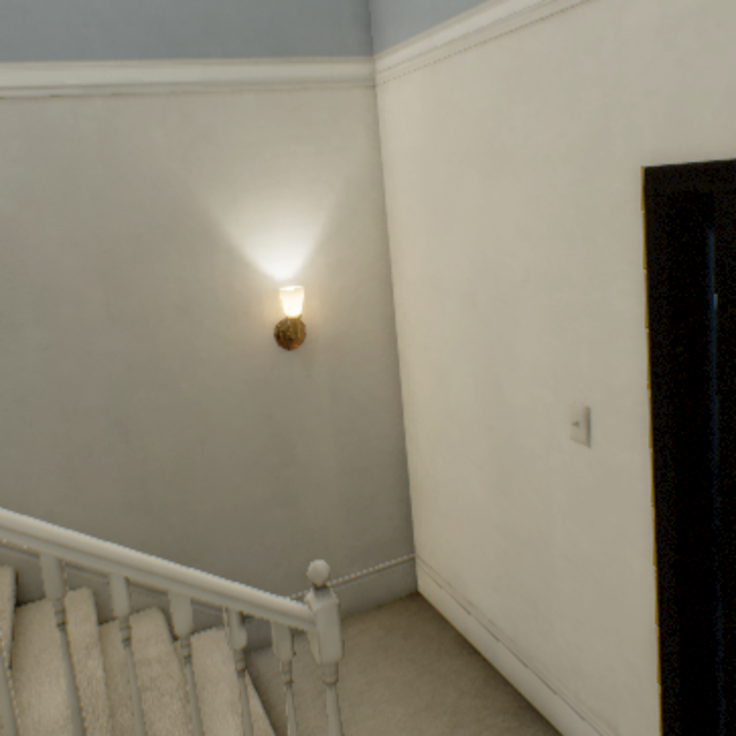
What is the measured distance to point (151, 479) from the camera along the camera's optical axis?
271cm

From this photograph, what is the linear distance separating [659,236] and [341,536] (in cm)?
207

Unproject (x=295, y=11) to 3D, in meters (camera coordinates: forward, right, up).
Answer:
(2.54, -0.31, 1.51)

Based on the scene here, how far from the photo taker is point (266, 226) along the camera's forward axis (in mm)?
2695

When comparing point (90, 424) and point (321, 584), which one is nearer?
point (321, 584)

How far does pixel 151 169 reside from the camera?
7.96ft

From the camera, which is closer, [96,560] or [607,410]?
[96,560]

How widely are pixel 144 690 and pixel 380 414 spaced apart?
57.0 inches

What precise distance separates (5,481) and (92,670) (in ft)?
2.49

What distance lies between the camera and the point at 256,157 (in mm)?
2608

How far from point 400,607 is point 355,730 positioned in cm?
74

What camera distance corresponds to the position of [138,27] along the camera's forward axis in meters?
2.29

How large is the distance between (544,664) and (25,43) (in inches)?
117

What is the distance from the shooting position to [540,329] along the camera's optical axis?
220cm

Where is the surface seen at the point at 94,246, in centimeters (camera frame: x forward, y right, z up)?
(240, -106, 48)

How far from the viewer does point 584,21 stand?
1737 millimetres

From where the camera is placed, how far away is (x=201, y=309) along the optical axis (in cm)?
265

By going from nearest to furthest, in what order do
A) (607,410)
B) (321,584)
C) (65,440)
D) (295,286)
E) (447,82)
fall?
(321,584)
(607,410)
(447,82)
(65,440)
(295,286)

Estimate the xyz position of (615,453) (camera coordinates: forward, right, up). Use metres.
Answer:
(2.05, 0.72, -0.23)

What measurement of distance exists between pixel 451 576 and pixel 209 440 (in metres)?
1.26

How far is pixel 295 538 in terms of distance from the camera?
10.1 ft

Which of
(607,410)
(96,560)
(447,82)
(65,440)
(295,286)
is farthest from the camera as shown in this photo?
(295,286)

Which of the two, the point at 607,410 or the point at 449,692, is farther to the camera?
the point at 449,692
